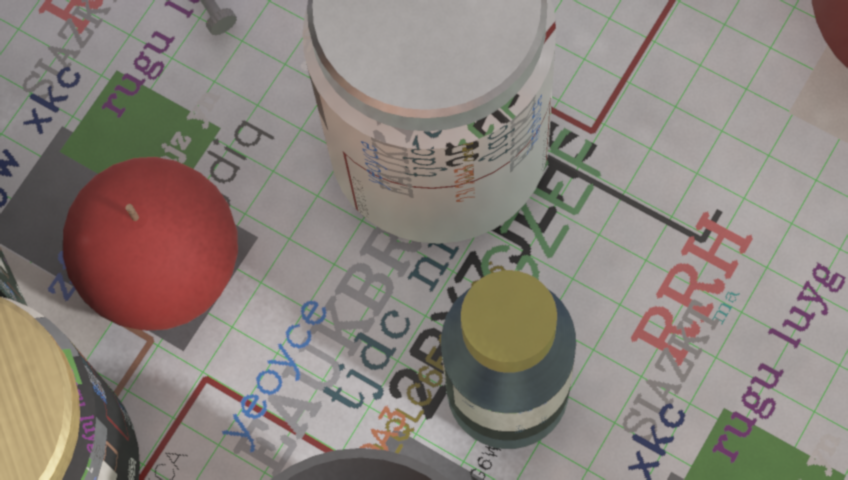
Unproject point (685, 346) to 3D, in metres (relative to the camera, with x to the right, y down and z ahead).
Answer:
(0.095, 0.039, 0.655)

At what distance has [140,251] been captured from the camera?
2.020ft

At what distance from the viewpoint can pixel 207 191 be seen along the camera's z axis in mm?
634

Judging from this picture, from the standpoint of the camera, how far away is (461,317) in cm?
56.2

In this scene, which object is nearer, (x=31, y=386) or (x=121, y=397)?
(x=31, y=386)

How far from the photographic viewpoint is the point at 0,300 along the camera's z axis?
56.7 cm

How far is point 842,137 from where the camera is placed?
67.8 cm

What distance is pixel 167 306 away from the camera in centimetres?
62.5

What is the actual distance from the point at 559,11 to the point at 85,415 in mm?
251

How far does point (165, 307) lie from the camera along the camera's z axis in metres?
0.625

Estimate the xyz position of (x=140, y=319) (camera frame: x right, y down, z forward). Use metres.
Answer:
(-0.099, 0.028, 0.629)

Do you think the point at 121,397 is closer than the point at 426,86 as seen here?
No

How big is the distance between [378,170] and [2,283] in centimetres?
13.8

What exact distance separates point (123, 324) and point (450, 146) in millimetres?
143

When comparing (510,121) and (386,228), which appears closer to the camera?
(510,121)

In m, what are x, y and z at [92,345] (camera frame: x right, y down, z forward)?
(-0.122, 0.039, 0.664)

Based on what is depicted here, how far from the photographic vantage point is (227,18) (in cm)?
69.4

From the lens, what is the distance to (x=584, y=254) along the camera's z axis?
2.190 feet

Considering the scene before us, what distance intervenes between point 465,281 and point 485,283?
0.330 feet

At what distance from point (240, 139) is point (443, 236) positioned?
91 mm

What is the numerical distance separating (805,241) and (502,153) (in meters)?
0.136
